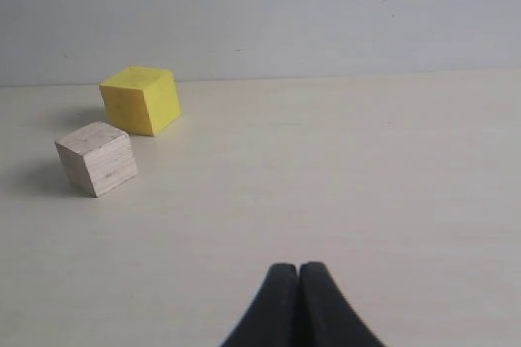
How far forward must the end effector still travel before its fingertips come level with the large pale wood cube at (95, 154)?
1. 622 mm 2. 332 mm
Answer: 2
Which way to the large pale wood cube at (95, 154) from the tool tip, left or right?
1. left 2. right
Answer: 1
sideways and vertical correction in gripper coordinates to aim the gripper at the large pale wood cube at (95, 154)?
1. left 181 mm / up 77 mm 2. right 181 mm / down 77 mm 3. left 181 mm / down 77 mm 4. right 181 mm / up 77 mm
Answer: 3
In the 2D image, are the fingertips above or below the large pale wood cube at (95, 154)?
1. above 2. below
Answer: 2
